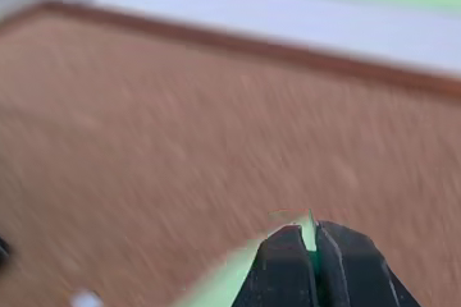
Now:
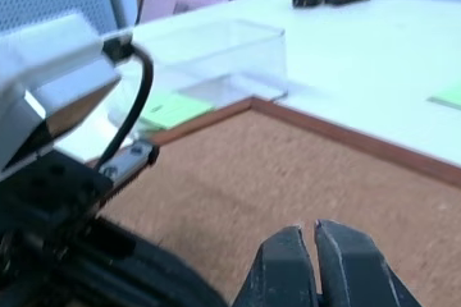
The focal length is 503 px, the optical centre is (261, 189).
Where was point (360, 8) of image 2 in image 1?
out of view
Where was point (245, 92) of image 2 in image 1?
out of view
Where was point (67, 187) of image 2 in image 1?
out of view
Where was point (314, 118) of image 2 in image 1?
[115, 11]
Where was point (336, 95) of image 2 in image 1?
out of view
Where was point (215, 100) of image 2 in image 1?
out of view
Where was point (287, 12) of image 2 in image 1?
out of view
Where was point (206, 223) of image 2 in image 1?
out of view
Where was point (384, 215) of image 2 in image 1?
[186, 99]
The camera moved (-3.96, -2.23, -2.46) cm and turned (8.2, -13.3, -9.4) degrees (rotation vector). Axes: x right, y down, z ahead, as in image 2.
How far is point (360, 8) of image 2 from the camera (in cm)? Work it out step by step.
Match in image 1: out of view, so can't triangulate
Depth by eye ≈ 71.6 cm
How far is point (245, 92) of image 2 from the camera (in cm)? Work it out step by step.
Match in image 1: out of view, so can't triangulate
Depth by eye ≈ 42.6 cm
